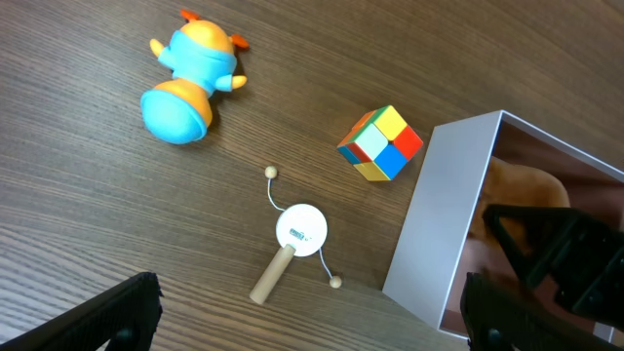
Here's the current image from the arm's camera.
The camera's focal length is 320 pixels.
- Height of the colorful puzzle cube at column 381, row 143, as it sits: 5 cm
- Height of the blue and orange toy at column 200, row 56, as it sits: 5 cm
